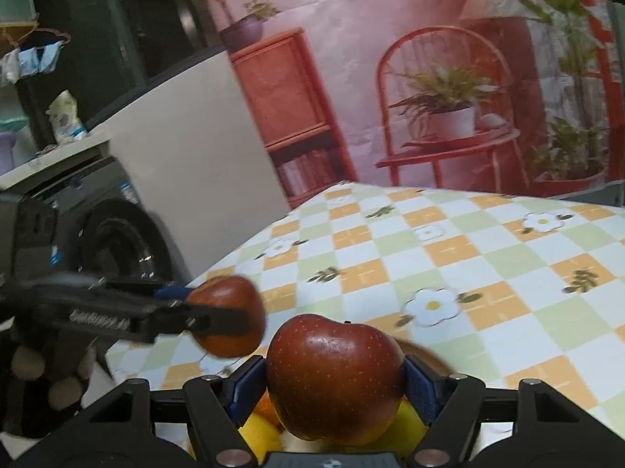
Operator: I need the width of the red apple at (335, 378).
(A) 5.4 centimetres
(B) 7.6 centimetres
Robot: (A)
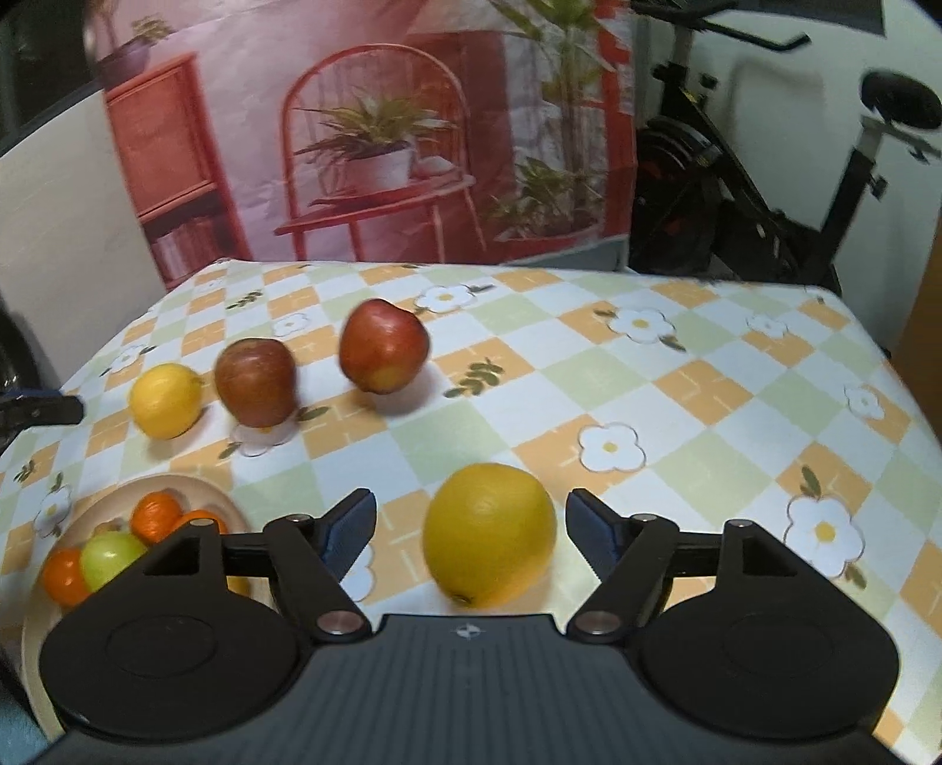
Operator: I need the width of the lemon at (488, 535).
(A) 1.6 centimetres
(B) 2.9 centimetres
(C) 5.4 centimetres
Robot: (C)
